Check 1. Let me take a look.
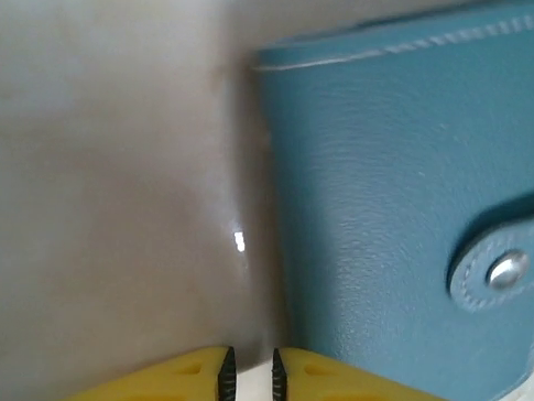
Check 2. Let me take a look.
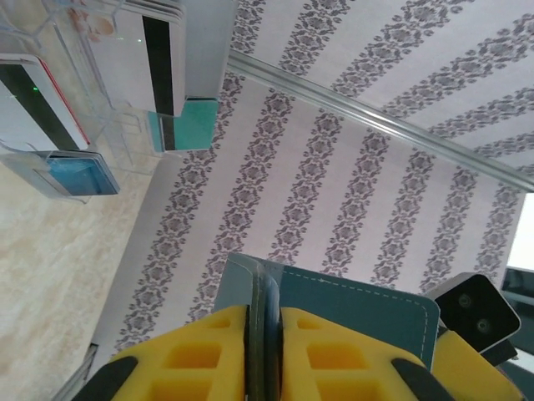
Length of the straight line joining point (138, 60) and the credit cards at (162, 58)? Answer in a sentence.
In the real scene, point (138, 60) and the credit cards at (162, 58) are separated by 0.014 m, point to point.
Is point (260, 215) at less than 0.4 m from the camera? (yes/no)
no
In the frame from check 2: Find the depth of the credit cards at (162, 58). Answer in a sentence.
Along the camera's viewing axis, the credit cards at (162, 58) is 0.183 m out.
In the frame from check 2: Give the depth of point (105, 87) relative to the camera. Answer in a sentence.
The camera is separated from point (105, 87) by 0.208 m.
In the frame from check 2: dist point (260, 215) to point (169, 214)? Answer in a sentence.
Going straight from point (260, 215) to point (169, 214) covers 0.214 m.
